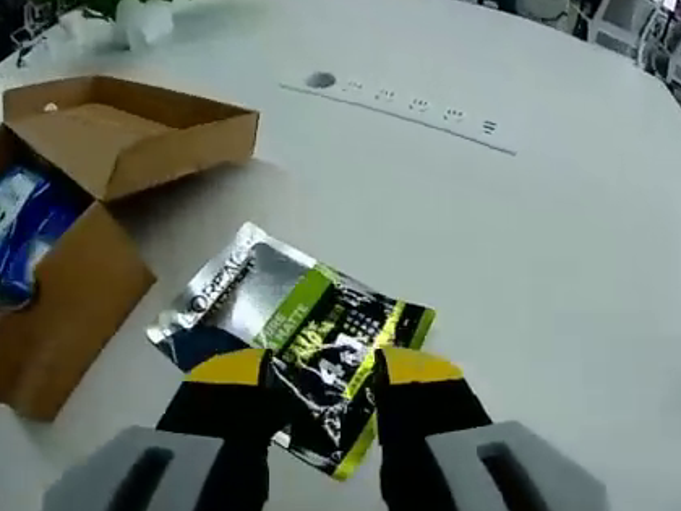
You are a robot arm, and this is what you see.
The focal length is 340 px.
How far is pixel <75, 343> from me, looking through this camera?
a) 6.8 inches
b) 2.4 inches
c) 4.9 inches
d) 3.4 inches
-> a) 6.8 inches
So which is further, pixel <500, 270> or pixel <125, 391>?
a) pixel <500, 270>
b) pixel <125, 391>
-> a) pixel <500, 270>
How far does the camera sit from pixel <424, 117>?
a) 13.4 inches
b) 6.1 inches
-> a) 13.4 inches
